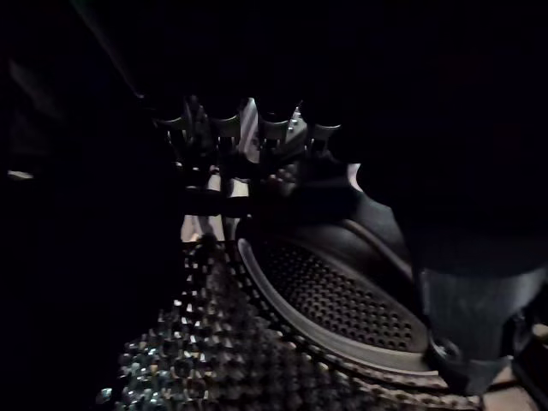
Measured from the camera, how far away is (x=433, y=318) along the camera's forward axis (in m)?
0.122

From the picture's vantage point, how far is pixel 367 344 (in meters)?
0.431

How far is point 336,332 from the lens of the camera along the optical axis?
1.392 ft

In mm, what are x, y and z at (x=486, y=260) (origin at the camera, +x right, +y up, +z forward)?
(88, -20, 111)

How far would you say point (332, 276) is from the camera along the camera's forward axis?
1.422 ft

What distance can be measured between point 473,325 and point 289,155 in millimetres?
134

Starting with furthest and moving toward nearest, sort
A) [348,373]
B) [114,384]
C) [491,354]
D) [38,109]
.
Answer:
1. [348,373]
2. [114,384]
3. [491,354]
4. [38,109]

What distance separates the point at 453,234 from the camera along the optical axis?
0.084 metres

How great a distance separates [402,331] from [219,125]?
1.434 ft

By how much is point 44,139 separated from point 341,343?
16.76 inches

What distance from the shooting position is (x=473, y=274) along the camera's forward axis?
0.442 feet

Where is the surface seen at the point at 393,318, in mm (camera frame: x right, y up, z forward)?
(177, -165, 409)

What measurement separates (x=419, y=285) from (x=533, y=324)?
59mm

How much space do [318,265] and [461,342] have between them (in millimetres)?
341

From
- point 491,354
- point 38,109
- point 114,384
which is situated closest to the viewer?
point 38,109

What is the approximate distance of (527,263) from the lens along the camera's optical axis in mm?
110

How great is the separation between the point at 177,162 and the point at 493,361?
15.8cm

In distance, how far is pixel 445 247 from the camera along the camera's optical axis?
0.088 m

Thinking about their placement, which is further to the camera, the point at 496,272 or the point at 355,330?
the point at 355,330

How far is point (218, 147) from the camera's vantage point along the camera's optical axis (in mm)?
118

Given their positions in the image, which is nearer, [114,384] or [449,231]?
[449,231]

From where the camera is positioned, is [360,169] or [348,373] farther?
[348,373]

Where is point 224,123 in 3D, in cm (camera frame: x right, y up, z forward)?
(-2.3, 3.6, 10.5)
